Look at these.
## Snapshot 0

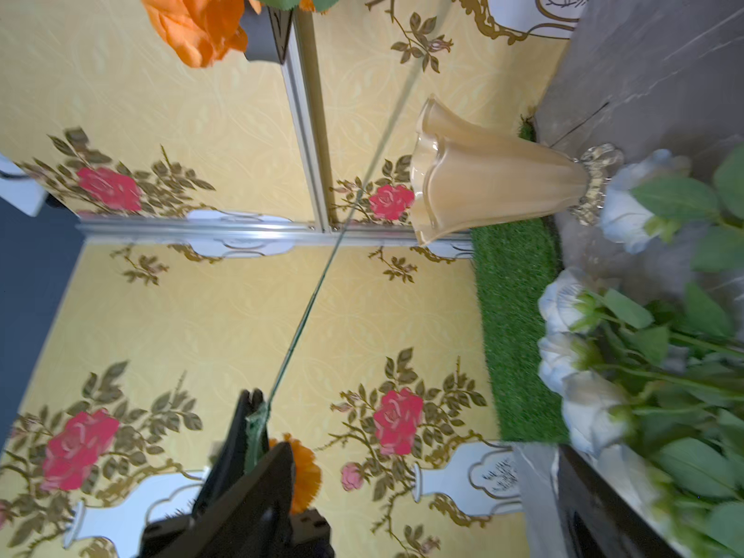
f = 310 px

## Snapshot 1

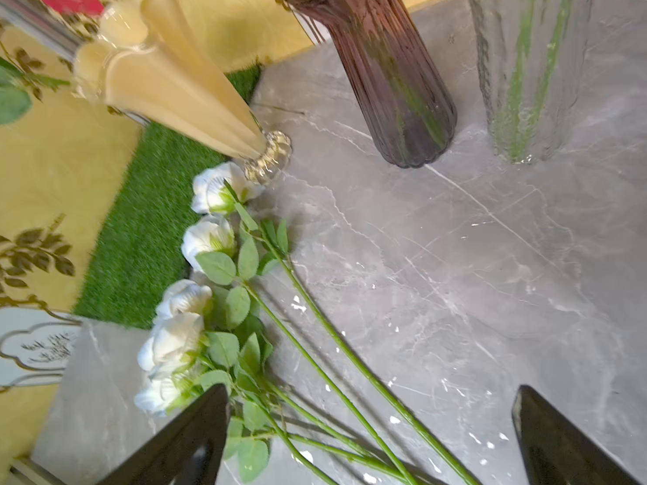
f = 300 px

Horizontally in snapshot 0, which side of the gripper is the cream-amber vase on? Right
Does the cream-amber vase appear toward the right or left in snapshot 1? Left
